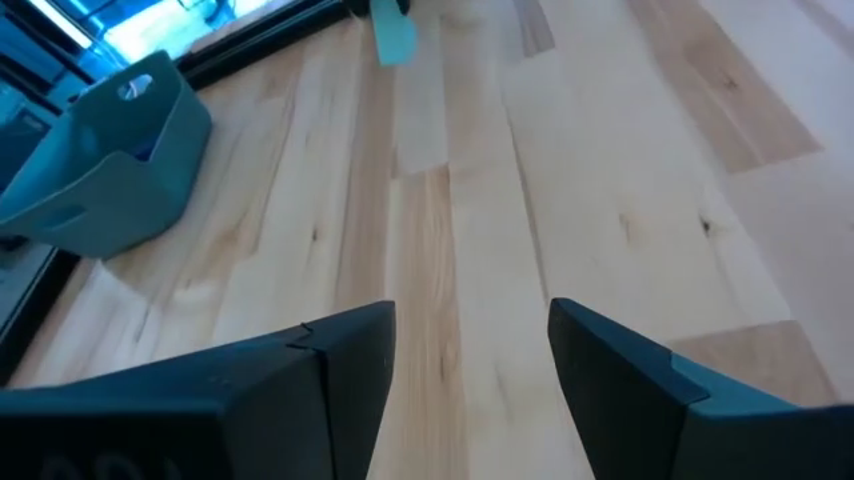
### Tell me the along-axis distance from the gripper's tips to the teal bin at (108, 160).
Approx. 232 mm

